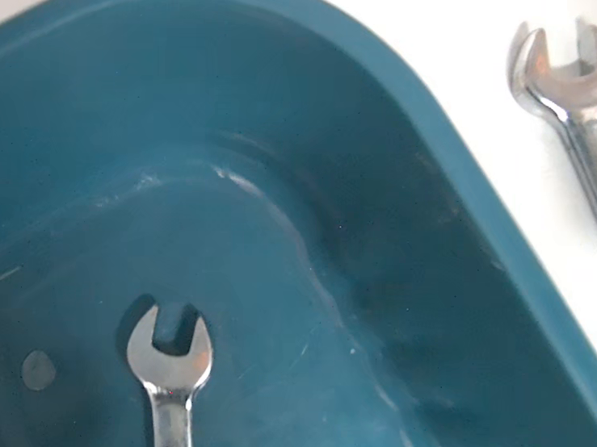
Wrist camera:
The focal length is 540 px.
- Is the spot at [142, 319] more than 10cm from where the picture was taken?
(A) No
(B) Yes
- B
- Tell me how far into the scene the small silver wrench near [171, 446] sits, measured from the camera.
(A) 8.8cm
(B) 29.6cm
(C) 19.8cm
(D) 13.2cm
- D
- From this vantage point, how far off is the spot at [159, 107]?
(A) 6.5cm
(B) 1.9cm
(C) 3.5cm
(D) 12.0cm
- D
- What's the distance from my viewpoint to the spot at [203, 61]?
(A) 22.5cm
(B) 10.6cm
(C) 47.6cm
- B
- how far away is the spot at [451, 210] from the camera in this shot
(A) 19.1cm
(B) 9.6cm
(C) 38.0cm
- B
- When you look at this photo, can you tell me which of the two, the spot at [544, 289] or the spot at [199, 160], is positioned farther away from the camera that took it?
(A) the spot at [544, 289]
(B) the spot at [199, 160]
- B
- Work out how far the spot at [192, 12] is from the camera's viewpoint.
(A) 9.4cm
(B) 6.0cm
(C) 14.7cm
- A
